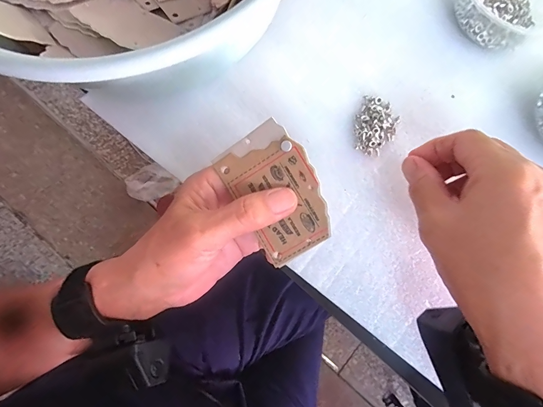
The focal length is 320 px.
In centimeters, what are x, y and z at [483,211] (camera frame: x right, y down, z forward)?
(11.0, 0.4, 16.9)

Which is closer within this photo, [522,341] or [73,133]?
[522,341]

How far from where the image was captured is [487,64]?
0.29m

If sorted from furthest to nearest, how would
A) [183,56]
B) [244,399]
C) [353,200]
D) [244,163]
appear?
1. [244,399]
2. [353,200]
3. [244,163]
4. [183,56]

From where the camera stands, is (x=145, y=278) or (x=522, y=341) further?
(x=145, y=278)

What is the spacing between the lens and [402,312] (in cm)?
24.8

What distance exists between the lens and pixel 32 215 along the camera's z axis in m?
1.04

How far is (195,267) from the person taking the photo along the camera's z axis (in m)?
0.20

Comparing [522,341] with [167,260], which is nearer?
[522,341]

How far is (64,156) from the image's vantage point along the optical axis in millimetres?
1094

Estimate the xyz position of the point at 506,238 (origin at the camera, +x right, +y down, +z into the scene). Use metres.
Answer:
(0.116, 0.017, 0.160)

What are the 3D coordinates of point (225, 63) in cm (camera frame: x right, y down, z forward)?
(-3.6, -11.0, 25.5)

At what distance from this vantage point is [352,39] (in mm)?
292

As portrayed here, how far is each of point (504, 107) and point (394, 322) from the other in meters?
0.21

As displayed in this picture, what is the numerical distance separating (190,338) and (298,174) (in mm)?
264

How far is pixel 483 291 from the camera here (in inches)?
6.41

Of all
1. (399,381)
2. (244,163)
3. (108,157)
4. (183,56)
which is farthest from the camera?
(108,157)

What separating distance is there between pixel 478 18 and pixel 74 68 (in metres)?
0.33

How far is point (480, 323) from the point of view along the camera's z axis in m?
0.16

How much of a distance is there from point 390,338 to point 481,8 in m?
0.29

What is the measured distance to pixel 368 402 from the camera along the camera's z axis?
0.93m

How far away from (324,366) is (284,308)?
2.101ft

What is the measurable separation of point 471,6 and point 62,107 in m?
1.23
